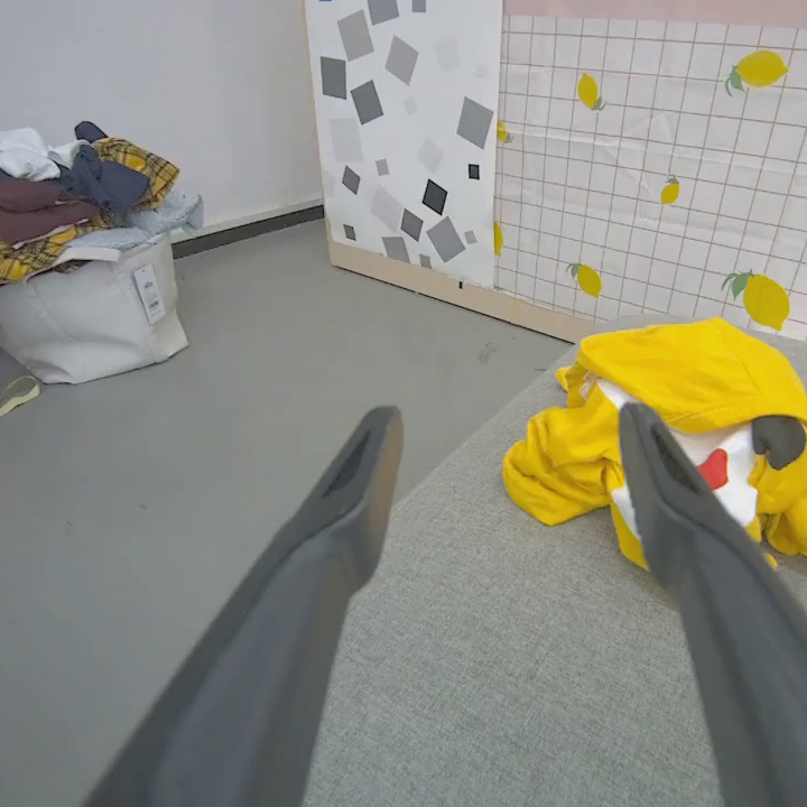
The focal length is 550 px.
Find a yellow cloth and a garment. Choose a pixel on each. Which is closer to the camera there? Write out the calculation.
Yellow cloth: pixel (696, 368), depth ≈ 28.1 cm
Garment: pixel (24, 209), depth ≈ 88.0 cm
Compare the depths: 28.1 < 88.0
Closer: yellow cloth
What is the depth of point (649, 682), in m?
0.232
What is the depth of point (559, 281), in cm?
119.9
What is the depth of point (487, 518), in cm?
31.1
